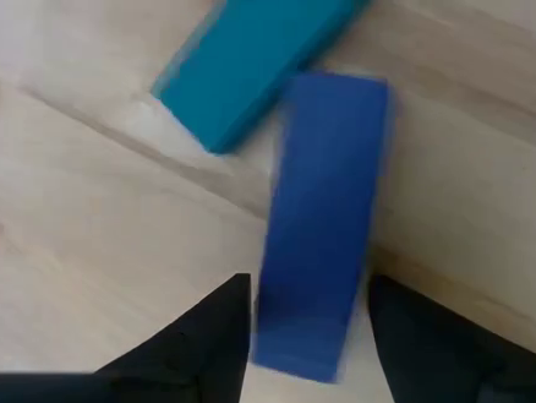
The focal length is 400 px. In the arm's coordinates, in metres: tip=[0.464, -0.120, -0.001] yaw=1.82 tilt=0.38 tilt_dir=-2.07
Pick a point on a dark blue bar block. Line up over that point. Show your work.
Dark blue bar block: pixel (321, 221)
Going straight down, the gripper lands at: (317, 294)
Gap right in the image ≈ 0.004 m
Gap up in the image ≈ 0.022 m
Image right, in the arm's axes = (cos(yaw), sin(yaw)) = (cos(1.82), sin(1.82)) = (-0.247, 0.969)
Image up, in the arm's axes = (-sin(yaw), cos(yaw)) = (-0.969, -0.247)
Move = gap right × image right + gap up × image up = 0.004 × (-0.247, 0.969) + 0.022 × (-0.969, -0.247) = (-0.022, -0.002) m
Goal = tip + move = (0.464, -0.120) + (-0.022, -0.002) = (0.442, -0.122) m
Length of the move = √((-0.022)² + (-0.002)²) = 0.022 m
Lined up already (within 0.02 m)? 0.022 ≥ 0.02, so no
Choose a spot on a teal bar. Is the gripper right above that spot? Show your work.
Teal bar: pixel (255, 55)
Going straight down, the gripper lands at: (317, 294)
Gap right in the image ≈ -0.012 m
Gap up in the image ≈ 0.060 m
Image right, in the arm's axes = (cos(yaw), sin(yaw)) = (cos(1.82), sin(1.82)) = (-0.247, 0.969)
Image up, in the arm's axes = (-sin(yaw), cos(yaw)) = (-0.969, -0.247)
Move = gap right × image right + gap up × image up = -0.012 × (-0.247, 0.969) + 0.060 × (-0.969, -0.247) = (-0.055, -0.026) m
Goal = tip + move = (0.464, -0.120) + (-0.055, -0.026) = (0.409, -0.146) m
Length of the move = √((-0.055)² + (-0.026)²) = 0.061 m
Lined up (within 0.02 m)? 0.061 ≥ 0.02, so no
